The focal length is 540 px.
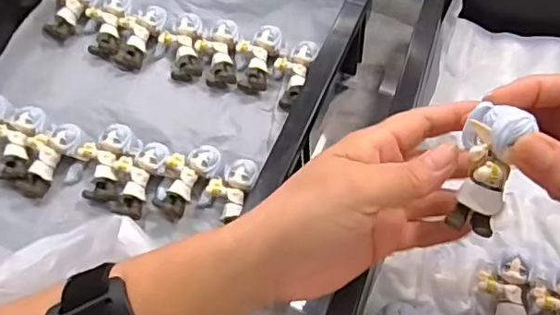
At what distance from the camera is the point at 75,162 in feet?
1.499

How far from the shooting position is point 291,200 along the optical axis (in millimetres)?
238

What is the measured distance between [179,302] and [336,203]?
0.080 m

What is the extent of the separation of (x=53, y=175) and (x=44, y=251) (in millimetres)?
149

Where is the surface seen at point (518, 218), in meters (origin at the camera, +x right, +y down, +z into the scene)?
(0.174, 0.044, 0.378)

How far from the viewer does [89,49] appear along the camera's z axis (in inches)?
20.17

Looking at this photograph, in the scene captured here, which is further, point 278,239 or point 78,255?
point 78,255

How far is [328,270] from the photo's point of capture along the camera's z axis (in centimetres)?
25.9

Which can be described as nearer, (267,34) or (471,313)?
(471,313)

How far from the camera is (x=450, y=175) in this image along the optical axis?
0.828 ft

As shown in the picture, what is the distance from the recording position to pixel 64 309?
24.2 centimetres

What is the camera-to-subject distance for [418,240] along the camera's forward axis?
0.958 ft

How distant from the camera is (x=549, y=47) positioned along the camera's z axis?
1.463 feet

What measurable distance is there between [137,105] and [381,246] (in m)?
0.279

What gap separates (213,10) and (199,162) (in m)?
0.171

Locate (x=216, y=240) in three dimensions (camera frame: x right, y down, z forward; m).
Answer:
(-0.028, 0.037, 0.246)

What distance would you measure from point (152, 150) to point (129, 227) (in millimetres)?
138

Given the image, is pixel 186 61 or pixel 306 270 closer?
pixel 306 270

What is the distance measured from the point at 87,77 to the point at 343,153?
32.5 centimetres

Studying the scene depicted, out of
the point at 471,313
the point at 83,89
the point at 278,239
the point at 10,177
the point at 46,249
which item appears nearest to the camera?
the point at 278,239

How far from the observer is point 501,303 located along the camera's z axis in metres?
0.338

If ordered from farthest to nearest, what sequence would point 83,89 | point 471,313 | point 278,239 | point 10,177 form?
1. point 83,89
2. point 10,177
3. point 471,313
4. point 278,239

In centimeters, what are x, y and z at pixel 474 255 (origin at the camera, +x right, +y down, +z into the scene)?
(13.7, 6.8, 36.5)
